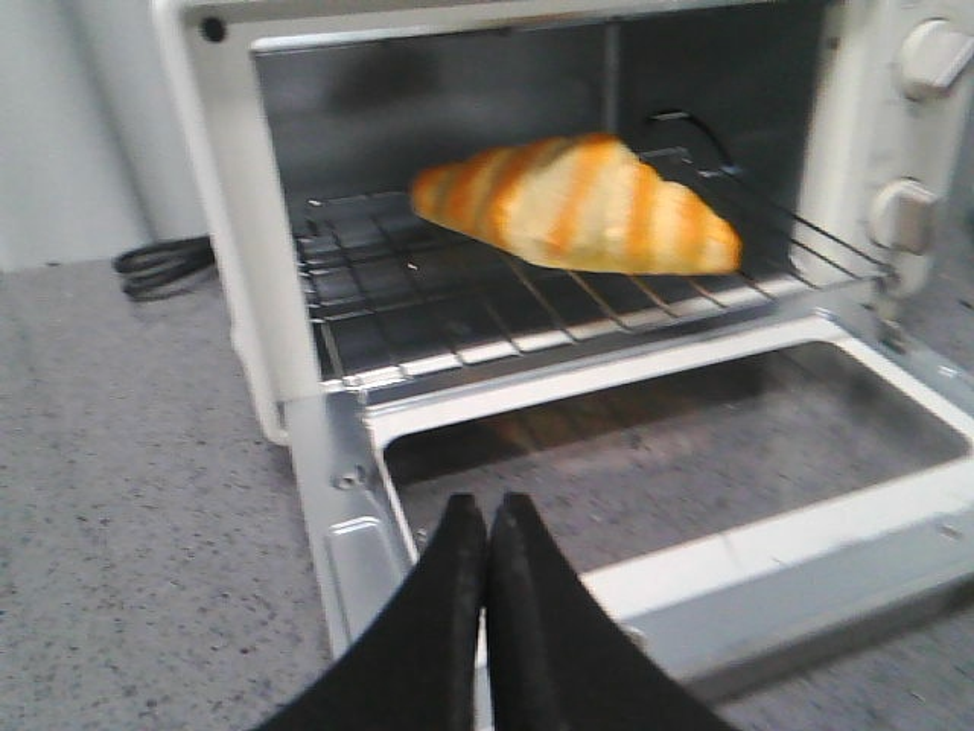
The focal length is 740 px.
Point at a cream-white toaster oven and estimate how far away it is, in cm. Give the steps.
Pixel: (420, 364)
Endpoints: (236, 348), (924, 348)
Size in pixels = 924 - 236 = 688 px
True size ≈ 30.1 cm
Depth = focal length * true size / size in pixels = 740 * 30.1 / 688 = 32.4 cm
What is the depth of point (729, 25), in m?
0.409
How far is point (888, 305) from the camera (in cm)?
33.9
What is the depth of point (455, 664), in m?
0.069
